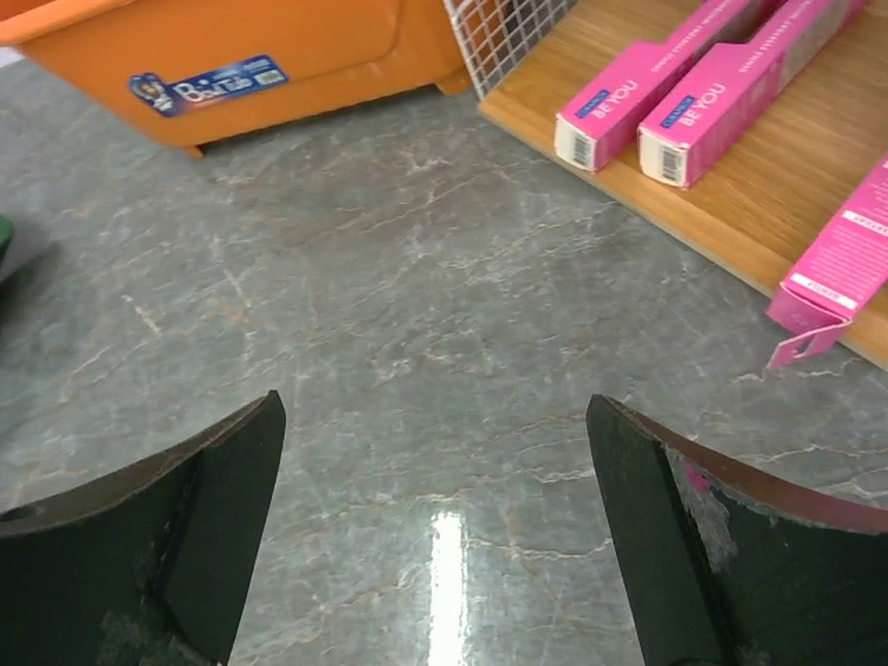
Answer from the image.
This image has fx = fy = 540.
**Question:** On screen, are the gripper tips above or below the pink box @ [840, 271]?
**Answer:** Below

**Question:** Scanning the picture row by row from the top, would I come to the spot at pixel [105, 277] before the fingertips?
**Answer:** Yes

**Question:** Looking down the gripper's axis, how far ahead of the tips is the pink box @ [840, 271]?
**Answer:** 91mm

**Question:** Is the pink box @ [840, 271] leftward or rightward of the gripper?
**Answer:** Right

